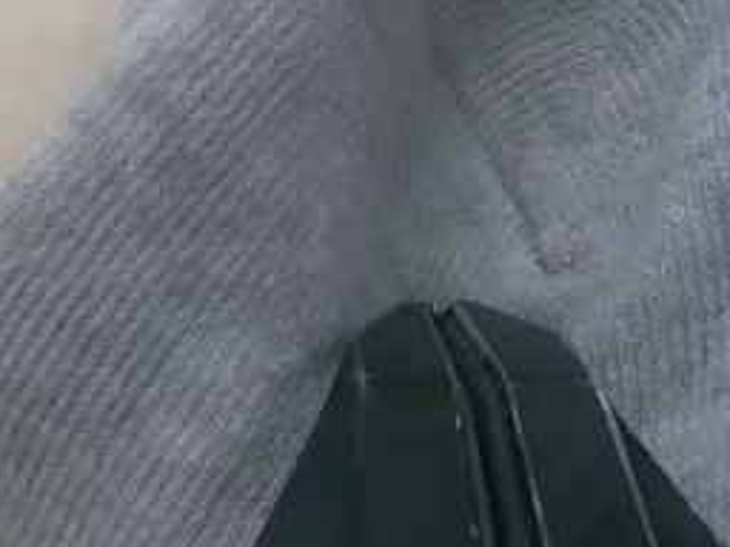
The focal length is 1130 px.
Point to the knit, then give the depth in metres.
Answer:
(605, 78), 0.107 metres

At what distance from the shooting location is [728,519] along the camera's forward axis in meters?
0.084

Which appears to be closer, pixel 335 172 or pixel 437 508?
pixel 437 508

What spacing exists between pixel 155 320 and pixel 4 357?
0.46 inches

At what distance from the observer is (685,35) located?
103mm

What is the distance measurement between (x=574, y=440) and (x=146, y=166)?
0.038 meters

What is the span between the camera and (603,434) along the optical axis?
7.2cm

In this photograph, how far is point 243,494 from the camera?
3.30 inches

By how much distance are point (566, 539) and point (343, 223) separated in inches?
1.52

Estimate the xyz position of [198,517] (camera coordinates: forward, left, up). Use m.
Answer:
(0.085, 0.013, -0.018)

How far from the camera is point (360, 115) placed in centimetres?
9.7

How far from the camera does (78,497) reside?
3.39 inches

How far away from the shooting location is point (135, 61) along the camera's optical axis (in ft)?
0.285

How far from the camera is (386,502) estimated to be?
6.6 cm

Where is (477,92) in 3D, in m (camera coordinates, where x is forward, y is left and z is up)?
(0.110, -0.011, 0.018)
